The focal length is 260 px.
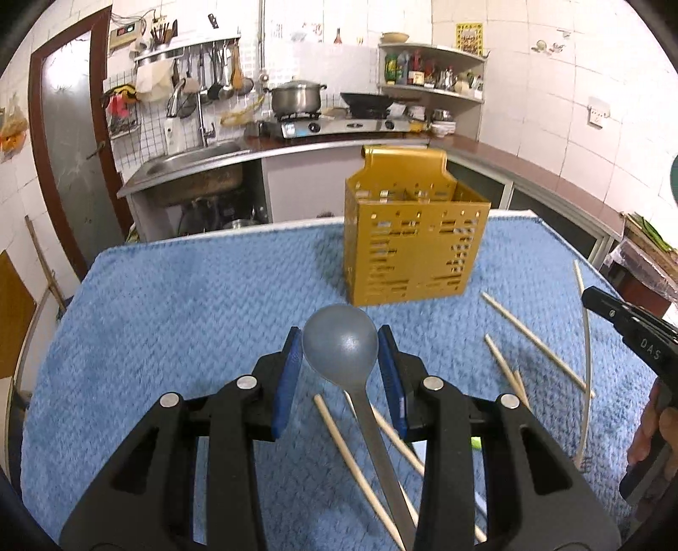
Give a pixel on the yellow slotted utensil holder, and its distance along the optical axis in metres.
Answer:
(413,246), 0.263 metres

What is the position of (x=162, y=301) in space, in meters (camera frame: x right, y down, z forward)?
(-0.241, 0.042, 0.300)

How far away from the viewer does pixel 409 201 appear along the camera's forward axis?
0.306 metres

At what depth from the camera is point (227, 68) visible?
1.001 m

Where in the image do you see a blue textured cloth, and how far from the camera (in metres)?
(191, 318), 0.281 metres

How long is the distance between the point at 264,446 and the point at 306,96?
1289 millimetres

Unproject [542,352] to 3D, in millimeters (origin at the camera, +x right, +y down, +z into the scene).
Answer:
(251, 101, 238)

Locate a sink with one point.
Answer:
(195, 157)

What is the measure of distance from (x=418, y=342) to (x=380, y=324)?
0.048 m

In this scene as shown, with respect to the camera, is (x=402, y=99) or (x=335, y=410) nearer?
(x=335, y=410)

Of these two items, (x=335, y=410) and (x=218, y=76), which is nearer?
(x=335, y=410)

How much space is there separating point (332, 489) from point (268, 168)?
42.95 inches

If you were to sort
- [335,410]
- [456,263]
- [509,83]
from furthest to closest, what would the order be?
[509,83]
[456,263]
[335,410]

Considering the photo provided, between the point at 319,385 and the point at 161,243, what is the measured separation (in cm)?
39.0

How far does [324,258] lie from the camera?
38.0cm

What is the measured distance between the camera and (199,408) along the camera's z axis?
67mm

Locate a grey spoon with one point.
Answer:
(341,346)

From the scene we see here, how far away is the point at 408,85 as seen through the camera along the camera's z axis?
4.532ft

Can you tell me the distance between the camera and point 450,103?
5.092 feet

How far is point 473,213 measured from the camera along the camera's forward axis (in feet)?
0.813

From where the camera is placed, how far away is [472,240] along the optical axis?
0.270m
